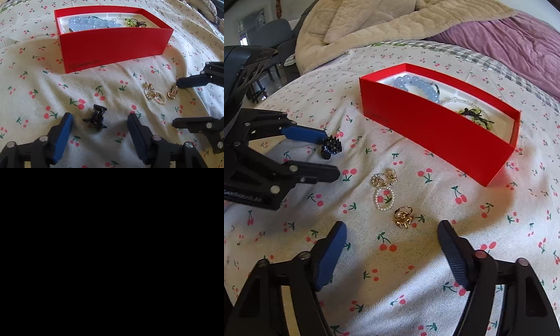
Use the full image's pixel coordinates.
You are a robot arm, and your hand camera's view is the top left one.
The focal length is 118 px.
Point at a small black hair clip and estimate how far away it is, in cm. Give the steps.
Position in the image: (96, 119)
Opposite edges: (93, 125), (105, 107)
Size in pixels = √((105 - 93)² + (125 - 107)²) = 22 px
True size ≈ 2.2 cm
Depth = focal length · true size / size in pixels = 118 · 2.2 / 22 = 11.8 cm
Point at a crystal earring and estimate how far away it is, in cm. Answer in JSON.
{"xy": [150, 90], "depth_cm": 14.4}
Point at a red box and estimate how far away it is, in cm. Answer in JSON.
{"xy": [114, 46], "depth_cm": 14.1}
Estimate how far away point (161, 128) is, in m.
0.115
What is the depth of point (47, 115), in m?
0.109
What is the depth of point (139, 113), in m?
0.126
